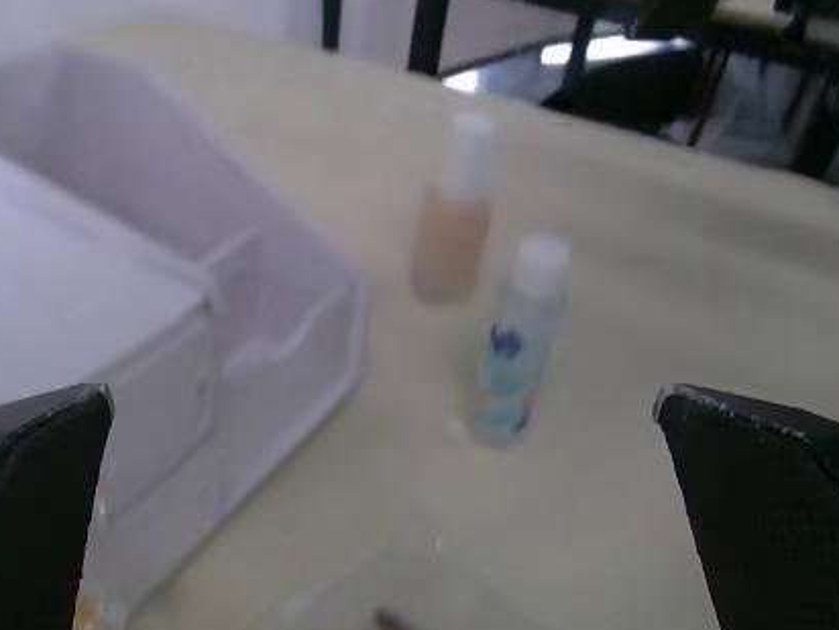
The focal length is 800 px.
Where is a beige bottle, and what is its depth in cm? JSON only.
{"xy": [444, 257], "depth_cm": 48.3}
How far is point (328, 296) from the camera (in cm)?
37.1
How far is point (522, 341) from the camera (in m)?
0.37
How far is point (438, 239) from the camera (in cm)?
47.6
